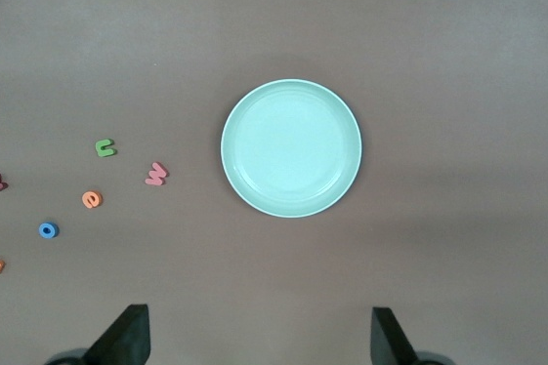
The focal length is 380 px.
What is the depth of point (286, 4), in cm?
51.1
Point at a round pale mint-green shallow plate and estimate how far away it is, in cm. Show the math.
Pixel: (291, 142)
Edge pixels: (221, 148), (360, 148)
Size in the image = 360 − 221 = 139 px
True size ≈ 19.8 cm
Distance from the camera = focal length × true size ÷ size in the image = 380 × 19.8 ÷ 139 = 54.1 cm
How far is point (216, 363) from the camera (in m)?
0.65
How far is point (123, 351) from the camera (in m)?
0.13
